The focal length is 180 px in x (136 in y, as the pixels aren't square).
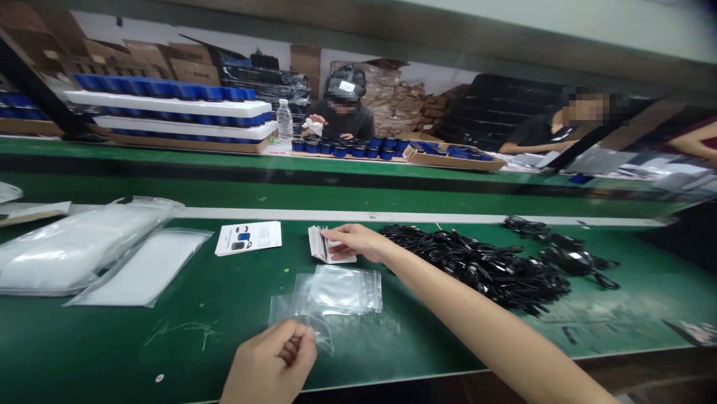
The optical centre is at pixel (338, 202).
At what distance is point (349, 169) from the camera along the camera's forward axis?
0.72m

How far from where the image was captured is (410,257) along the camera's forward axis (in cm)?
23.3

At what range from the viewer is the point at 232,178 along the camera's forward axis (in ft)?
2.37

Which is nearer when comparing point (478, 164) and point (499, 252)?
point (499, 252)

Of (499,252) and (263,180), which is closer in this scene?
(499,252)

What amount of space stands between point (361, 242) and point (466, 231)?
0.33 metres

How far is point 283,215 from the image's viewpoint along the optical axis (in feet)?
1.31

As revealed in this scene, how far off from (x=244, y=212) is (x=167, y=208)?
139 millimetres

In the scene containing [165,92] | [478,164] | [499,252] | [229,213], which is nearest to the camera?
[499,252]

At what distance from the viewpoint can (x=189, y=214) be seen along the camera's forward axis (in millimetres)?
376

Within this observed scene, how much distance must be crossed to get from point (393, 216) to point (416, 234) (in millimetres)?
78

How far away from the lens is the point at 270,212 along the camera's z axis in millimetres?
412

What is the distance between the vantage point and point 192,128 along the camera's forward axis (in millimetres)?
632

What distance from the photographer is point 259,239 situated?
331 millimetres

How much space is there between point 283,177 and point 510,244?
3.351 ft

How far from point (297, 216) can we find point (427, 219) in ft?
1.06

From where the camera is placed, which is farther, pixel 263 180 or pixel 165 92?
pixel 263 180

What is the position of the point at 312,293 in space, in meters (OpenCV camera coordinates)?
(-0.040, 0.186, 0.269)

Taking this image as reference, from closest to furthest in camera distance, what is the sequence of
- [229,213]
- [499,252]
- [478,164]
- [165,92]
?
[499,252] < [229,213] < [165,92] < [478,164]

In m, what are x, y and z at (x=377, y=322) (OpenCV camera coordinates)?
(0.054, 0.224, 0.247)

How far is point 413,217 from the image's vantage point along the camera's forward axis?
44.5 centimetres

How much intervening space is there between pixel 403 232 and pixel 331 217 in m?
0.17

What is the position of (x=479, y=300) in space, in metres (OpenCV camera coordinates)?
(0.157, 0.146, 0.195)
